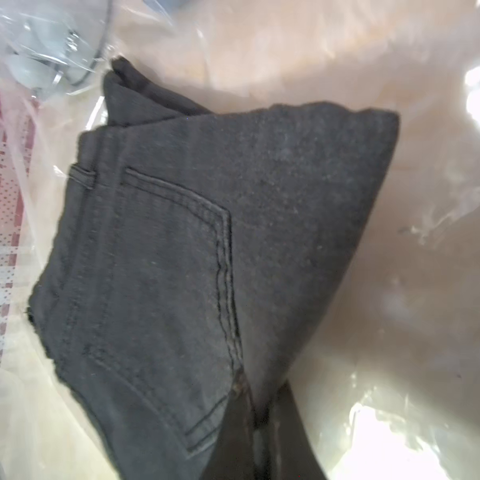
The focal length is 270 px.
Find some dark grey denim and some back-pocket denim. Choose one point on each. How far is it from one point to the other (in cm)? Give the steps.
Dark grey denim: at (216, 211), depth: about 12.7 cm
Back-pocket denim: at (160, 339), depth: about 15.1 cm
Gap across the image: about 7.4 cm
Depth gap = 15.1 - 12.7 = 2.4 cm
Distance = sqrt(gap across the image^2 + depth gap^2) = sqrt(7.4^2 + 2.4^2) = 7.8 cm
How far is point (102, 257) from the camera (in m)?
0.192
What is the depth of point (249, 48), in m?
0.155
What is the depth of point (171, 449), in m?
0.140
